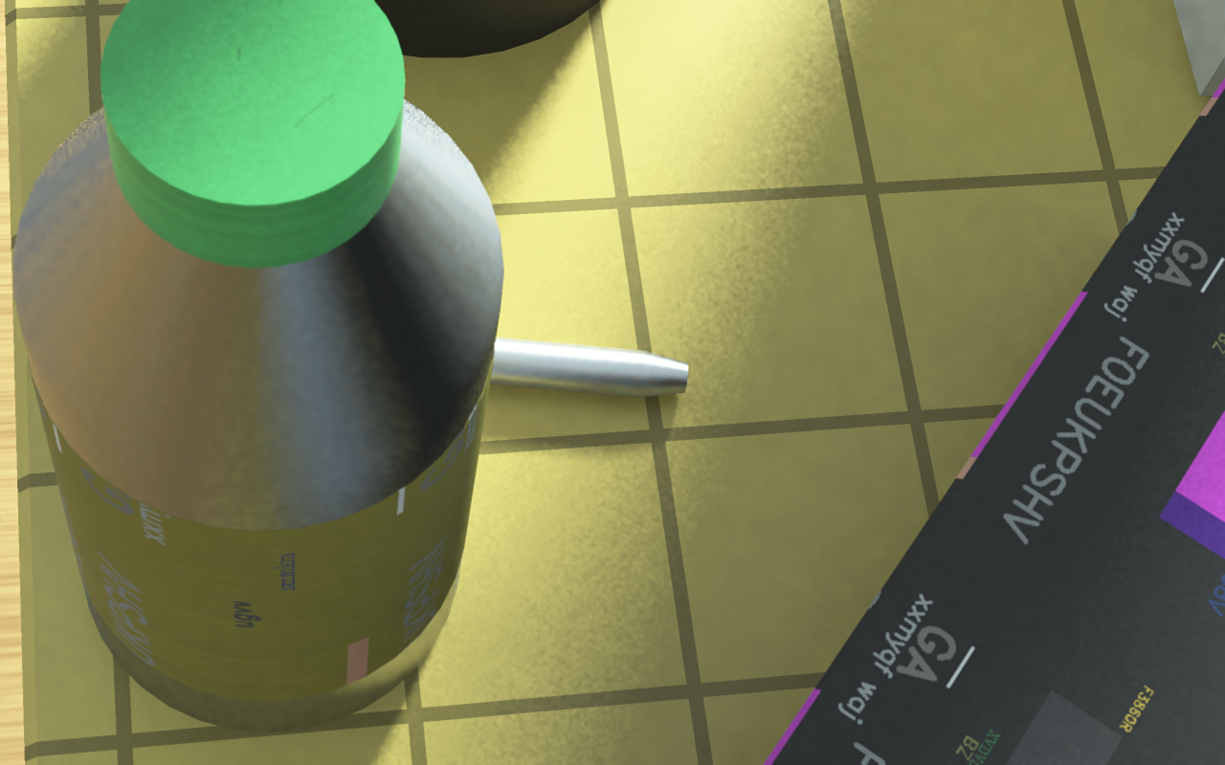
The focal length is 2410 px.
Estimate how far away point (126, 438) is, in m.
0.262
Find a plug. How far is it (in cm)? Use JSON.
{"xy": [586, 368], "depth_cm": 36.8}
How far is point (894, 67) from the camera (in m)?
0.406
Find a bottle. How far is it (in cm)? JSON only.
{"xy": [261, 356], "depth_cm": 25.4}
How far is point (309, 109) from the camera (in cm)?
23.8
